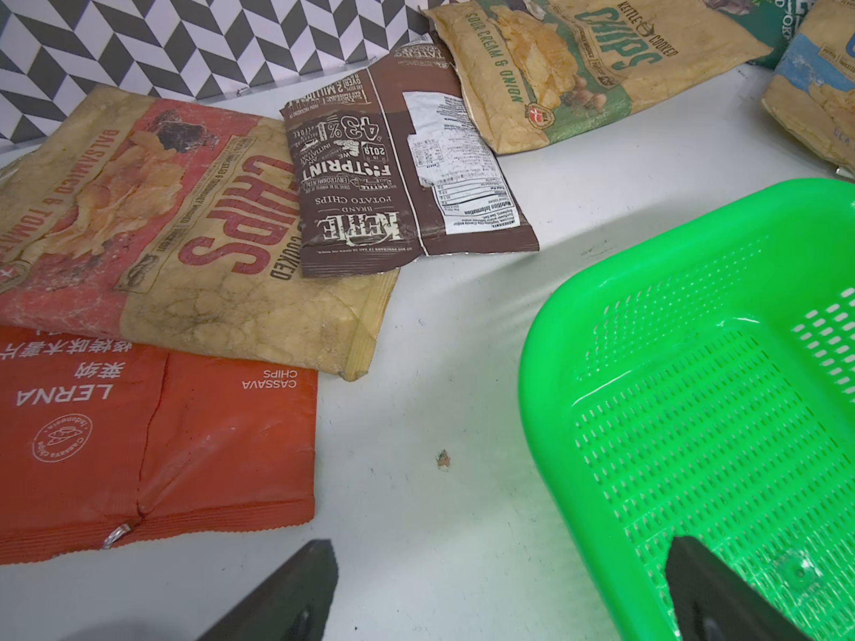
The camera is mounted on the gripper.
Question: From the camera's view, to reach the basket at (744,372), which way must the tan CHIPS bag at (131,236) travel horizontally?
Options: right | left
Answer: right

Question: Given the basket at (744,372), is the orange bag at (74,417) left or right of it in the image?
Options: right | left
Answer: left

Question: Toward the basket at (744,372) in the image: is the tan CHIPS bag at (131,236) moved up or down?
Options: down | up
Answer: down

